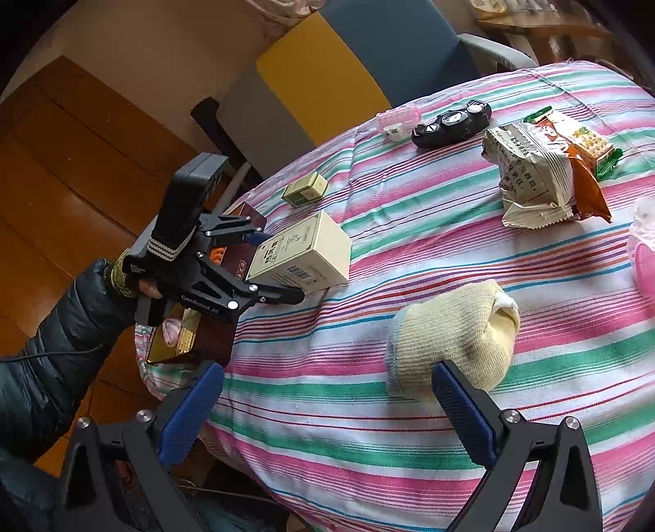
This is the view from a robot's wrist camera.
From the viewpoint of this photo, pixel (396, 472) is eleven centimetres away.
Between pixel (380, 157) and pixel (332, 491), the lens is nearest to pixel (332, 491).
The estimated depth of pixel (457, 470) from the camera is nine centimetres.
